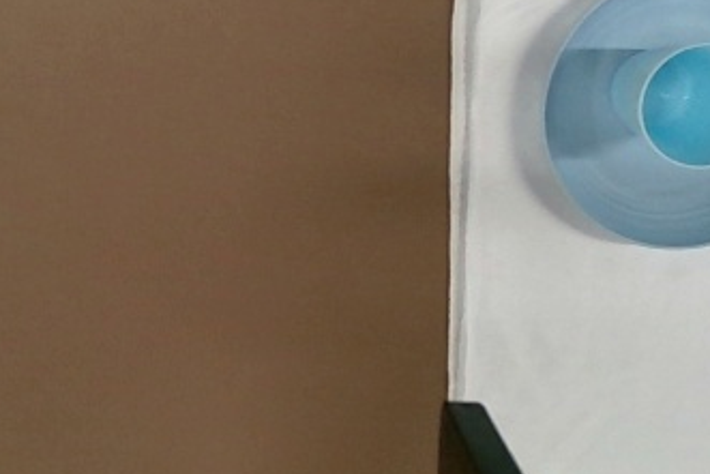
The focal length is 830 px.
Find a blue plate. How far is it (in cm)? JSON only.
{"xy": [648, 200], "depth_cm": 59.7}
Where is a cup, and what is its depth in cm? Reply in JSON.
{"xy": [696, 99], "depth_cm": 56.4}
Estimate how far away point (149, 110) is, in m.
0.609
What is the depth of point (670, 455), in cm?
64.1
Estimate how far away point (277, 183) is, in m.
0.615
